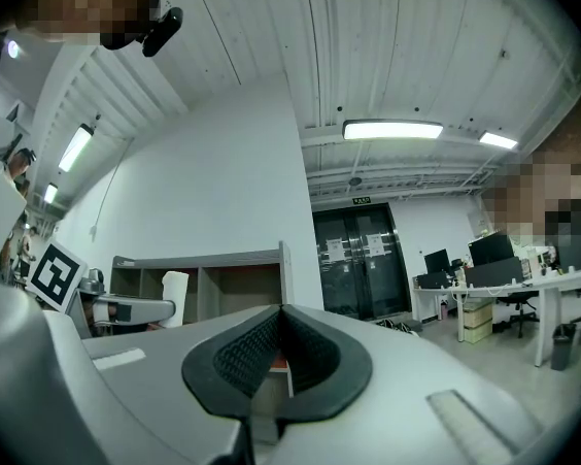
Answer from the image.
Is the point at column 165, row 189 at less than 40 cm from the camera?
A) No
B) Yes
A) No
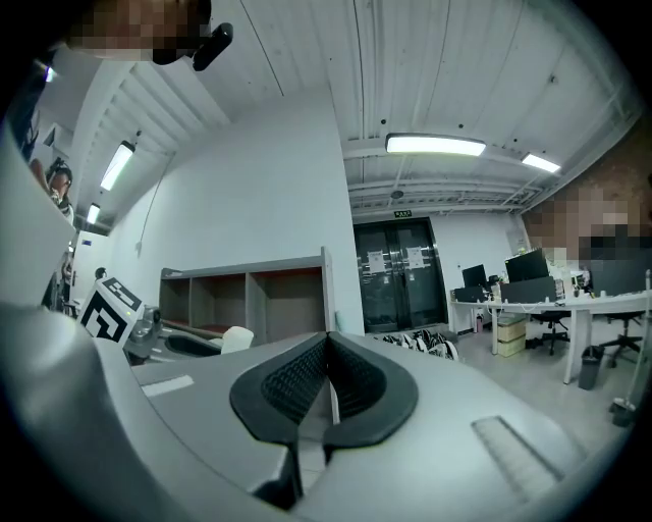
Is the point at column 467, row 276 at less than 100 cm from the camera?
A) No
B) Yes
A) No
